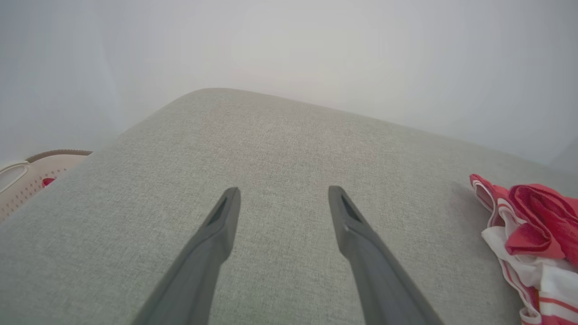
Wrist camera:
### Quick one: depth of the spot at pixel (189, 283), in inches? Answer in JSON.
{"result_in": 2.4}

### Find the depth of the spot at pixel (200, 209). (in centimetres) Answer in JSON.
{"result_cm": 21.0}

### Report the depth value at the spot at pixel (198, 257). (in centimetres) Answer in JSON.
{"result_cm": 6.8}

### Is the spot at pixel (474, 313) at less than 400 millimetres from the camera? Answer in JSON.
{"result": true}

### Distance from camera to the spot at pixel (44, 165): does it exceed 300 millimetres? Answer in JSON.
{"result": true}

